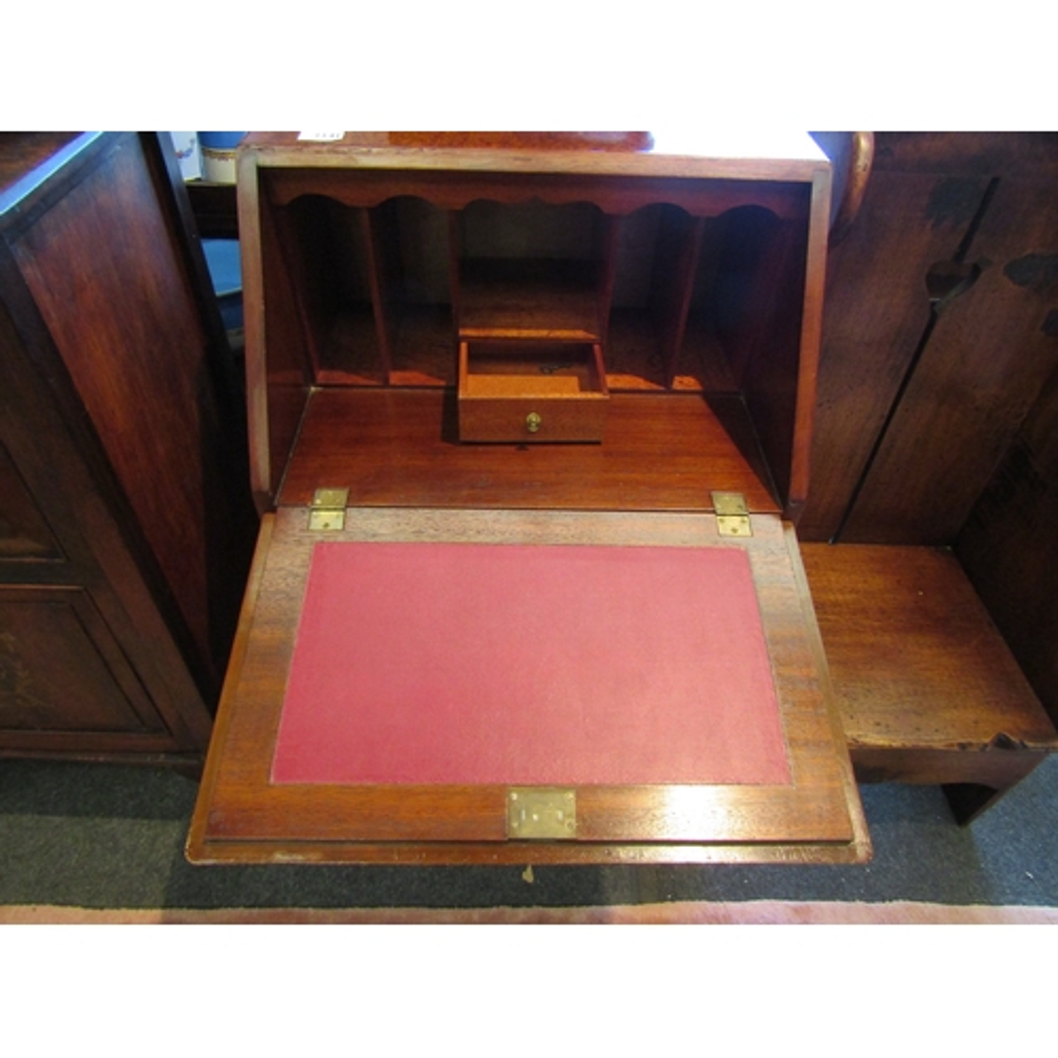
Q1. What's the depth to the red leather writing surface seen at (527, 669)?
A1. 93.7cm

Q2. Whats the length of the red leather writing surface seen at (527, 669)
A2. 46.0cm

